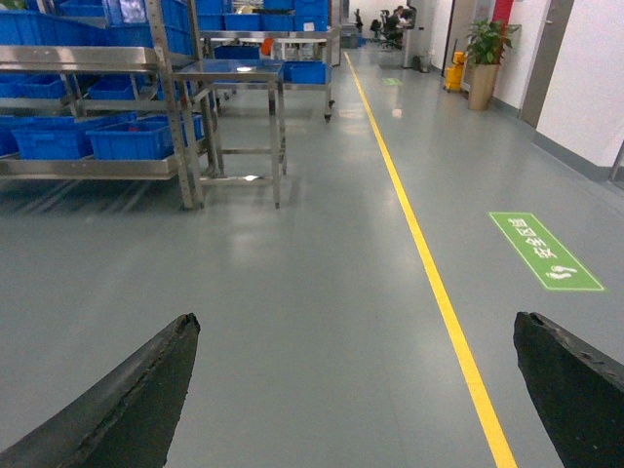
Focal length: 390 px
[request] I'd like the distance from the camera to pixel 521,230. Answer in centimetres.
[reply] Maybe 219.9 cm.
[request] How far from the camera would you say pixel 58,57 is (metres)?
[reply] About 1.799 m.
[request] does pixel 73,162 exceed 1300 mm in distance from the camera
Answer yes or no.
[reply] yes
